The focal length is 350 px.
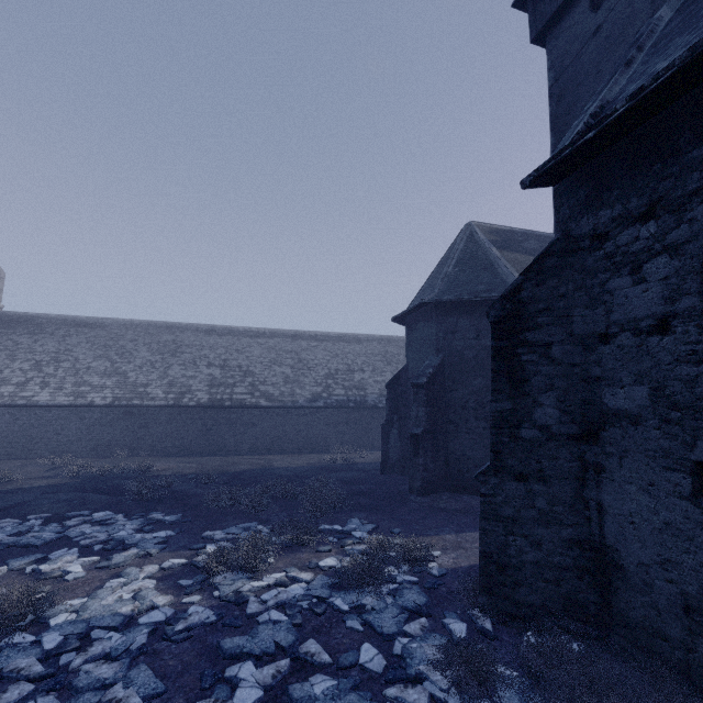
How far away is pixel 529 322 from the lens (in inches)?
228

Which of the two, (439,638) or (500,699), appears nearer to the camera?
(500,699)

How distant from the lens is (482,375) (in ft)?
43.0

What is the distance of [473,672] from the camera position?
4359 millimetres

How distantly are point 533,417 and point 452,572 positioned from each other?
3779mm

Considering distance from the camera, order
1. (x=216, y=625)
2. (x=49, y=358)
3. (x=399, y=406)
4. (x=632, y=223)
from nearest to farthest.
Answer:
(x=632, y=223) → (x=216, y=625) → (x=399, y=406) → (x=49, y=358)

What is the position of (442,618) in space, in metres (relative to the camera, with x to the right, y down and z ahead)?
(1.44, 4.24, 5.57)

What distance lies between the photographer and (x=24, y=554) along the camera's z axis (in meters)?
7.61

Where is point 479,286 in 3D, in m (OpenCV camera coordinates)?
(4.97, -2.54, 13.64)

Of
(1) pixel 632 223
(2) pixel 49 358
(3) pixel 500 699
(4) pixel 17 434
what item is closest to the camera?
(3) pixel 500 699

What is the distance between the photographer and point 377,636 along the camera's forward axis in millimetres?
5141

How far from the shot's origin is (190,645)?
16.1 ft

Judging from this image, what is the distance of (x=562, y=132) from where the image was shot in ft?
30.2

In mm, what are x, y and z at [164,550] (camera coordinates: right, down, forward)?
(-4194, 4464, 7871)

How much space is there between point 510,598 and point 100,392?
75.0ft

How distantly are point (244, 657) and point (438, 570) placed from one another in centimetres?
397

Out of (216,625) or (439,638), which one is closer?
(439,638)

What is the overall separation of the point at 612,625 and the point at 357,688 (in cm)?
357

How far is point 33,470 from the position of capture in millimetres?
15820

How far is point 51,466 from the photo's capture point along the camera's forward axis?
54.1ft

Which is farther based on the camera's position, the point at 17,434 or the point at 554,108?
the point at 17,434

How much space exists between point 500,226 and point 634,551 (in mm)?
15621

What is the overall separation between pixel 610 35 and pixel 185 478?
63.1 feet
